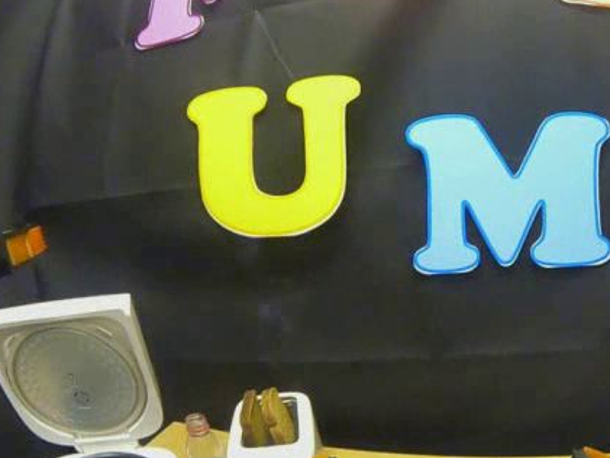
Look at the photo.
**Question:** how far away is the toaster at (274, 438) from the camera in this shot
**Answer:** 57.8 cm

**Question:** Estimate depth: pixel (158, 28).
**Answer:** 87.5 cm

**Question:** Which is the far one, pixel (423, 68) or pixel (112, 163)?
**Answer:** Pixel (112, 163)

